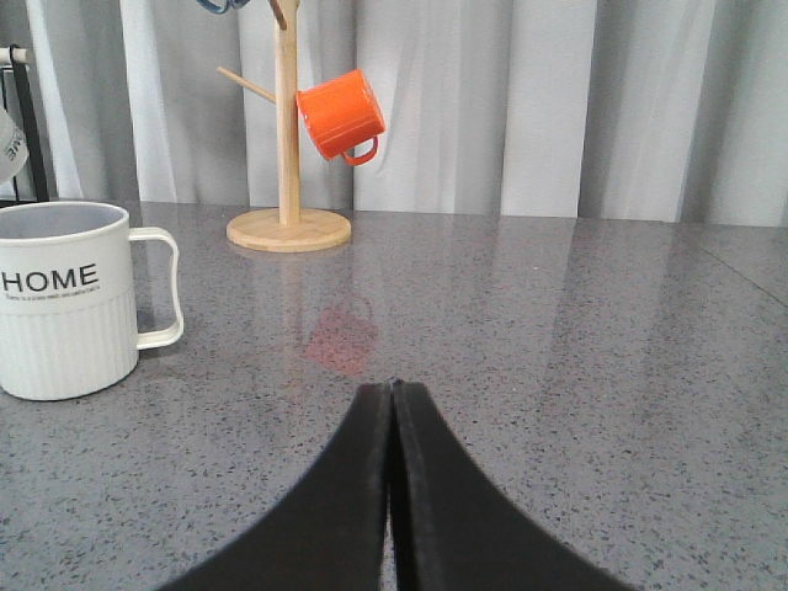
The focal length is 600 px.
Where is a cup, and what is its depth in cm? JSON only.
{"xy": [64, 301], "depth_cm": 32.7}
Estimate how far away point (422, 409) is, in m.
0.10
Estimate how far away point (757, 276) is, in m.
0.59
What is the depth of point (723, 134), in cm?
73.3
